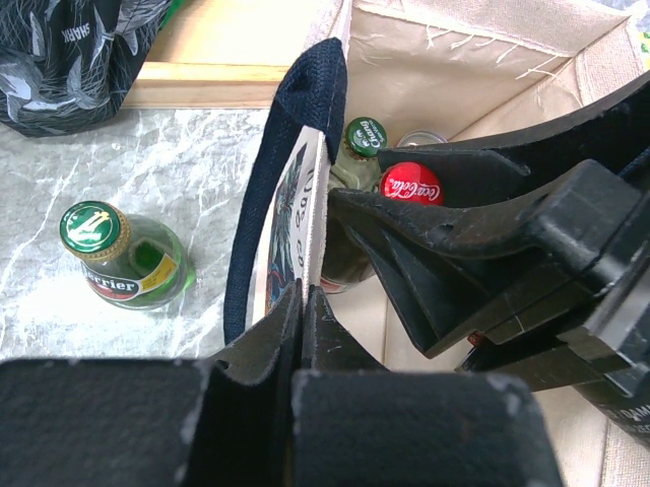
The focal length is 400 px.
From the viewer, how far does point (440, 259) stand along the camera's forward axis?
12.9 centimetres

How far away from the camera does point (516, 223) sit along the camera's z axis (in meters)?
0.081

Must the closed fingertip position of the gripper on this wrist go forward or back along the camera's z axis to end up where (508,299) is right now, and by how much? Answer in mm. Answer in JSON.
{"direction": "back", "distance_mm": 60}

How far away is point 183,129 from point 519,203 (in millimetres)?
364

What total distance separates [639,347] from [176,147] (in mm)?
388

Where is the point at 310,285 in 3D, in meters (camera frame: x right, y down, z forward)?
(-0.005, 0.013, 0.136)

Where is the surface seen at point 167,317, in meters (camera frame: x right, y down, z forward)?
(-0.140, 0.063, 0.353)

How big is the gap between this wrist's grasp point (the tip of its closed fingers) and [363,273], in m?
0.090

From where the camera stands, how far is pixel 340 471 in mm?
29

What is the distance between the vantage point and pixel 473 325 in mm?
110

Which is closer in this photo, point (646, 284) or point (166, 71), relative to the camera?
point (646, 284)

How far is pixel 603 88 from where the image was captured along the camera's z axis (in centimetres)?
19.8

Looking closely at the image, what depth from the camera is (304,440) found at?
30mm

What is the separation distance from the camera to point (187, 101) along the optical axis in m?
0.379

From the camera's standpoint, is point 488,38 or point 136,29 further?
point 136,29

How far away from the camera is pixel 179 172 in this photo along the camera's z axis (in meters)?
0.379

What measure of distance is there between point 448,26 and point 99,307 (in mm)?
336

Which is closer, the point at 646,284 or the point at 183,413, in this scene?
the point at 183,413

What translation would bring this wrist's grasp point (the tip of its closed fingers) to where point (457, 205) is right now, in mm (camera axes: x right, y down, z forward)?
(62, -35, 16)

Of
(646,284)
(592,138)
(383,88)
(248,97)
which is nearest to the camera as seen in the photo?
(646,284)

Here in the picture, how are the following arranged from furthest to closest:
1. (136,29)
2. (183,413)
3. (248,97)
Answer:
(248,97)
(136,29)
(183,413)

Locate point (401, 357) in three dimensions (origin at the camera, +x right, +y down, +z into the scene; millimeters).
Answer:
(73, 105, 372)

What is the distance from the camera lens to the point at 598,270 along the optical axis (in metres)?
0.067

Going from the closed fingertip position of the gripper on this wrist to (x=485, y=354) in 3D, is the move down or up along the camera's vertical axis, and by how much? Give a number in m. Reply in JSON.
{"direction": "down", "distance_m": 0.020}

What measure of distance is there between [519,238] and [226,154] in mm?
355

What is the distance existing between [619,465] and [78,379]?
0.239 m
